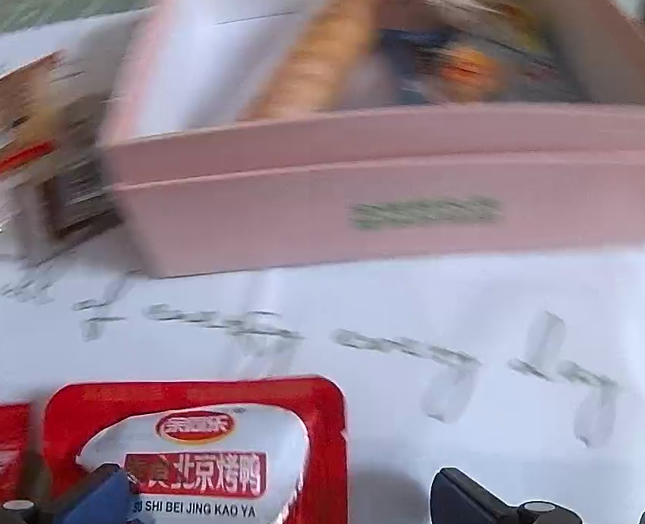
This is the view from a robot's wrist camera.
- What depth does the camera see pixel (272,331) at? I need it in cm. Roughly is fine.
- 20 cm
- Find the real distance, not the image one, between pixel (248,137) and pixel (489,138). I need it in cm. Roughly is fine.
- 7 cm
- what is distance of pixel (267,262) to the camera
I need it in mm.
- 211 mm
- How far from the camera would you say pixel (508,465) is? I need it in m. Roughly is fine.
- 0.16 m
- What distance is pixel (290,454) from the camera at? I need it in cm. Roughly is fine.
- 12 cm
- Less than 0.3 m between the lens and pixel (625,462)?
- yes
